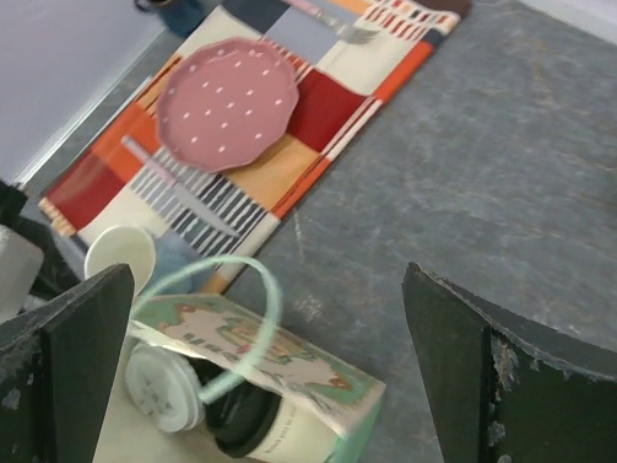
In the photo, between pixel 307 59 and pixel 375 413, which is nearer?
pixel 375 413

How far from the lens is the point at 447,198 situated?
0.536 metres

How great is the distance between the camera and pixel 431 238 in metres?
0.528

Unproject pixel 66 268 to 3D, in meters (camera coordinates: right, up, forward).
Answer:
(-0.136, -0.021, 0.262)

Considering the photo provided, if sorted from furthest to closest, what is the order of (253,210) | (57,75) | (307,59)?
(57,75), (307,59), (253,210)

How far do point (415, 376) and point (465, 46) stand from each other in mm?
389

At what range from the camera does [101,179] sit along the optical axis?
640 millimetres

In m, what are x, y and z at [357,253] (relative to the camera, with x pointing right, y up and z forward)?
(0.054, -0.024, 0.540)

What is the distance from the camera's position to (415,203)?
0.542 m

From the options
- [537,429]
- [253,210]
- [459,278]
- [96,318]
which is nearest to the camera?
[537,429]

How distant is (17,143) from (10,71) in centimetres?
11.8

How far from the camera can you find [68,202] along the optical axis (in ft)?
2.100

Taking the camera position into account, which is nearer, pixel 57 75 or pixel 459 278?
pixel 459 278

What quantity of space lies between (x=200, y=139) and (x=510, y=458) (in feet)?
1.892

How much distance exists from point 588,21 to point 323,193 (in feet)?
1.190

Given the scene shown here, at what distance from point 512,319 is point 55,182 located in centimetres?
69.2

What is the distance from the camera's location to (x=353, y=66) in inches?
23.75

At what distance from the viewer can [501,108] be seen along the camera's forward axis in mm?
552

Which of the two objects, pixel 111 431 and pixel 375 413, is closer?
pixel 111 431

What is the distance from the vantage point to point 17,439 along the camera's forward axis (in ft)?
0.266

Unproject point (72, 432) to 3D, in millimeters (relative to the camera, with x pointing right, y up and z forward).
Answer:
(-52, -44, 104)

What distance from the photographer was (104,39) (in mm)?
709

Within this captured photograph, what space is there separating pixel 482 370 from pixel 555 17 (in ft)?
1.980
